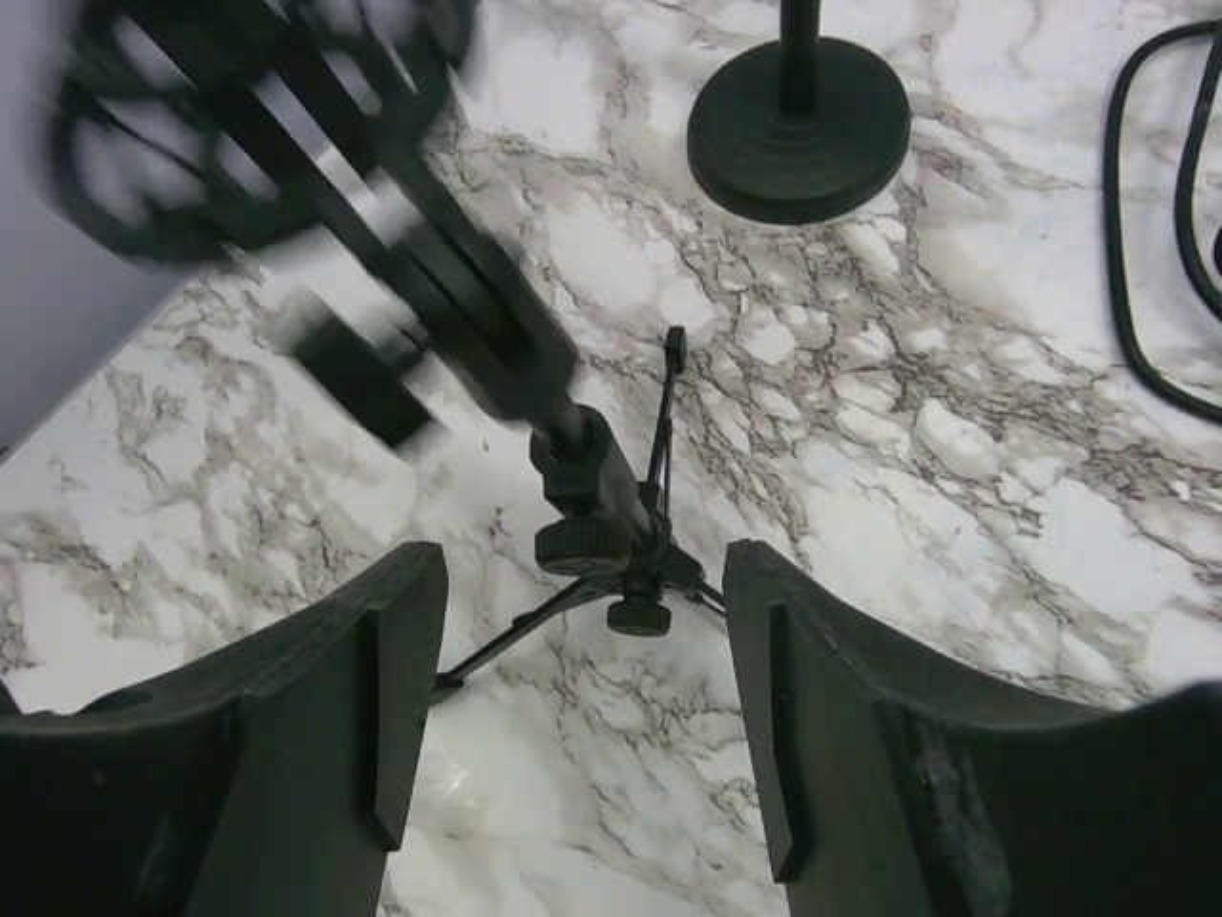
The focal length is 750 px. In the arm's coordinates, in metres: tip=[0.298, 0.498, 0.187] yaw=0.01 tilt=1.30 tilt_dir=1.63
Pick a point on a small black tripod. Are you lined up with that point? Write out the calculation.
Small black tripod: at (592, 549)
Going straight down, the gripper lands at: (681, 679)
Gap right in the image ≈ -0.004 m
Gap up in the image ≈ 0.009 m
Image right, in the arm's axes = (cos(yaw), sin(yaw)) = (cos(0.01), sin(0.01)) = (1.000, 0.010)
Image up, in the arm's axes = (-sin(yaw), cos(yaw)) = (-0.010, 1.000)
Move = gap right × image right + gap up × image up = -0.004 × (1.000, 0.010) + 0.009 × (-0.010, 1.000) = (-0.004, 0.009) m
Target = tip + move = (0.298, 0.498) + (-0.004, 0.009) = (0.294, 0.507) m
Distance to move = √((-0.004)² + 0.009²) = 0.010 m
Lined up (within 0.02 m)? 0.010 < 0.02, so yes
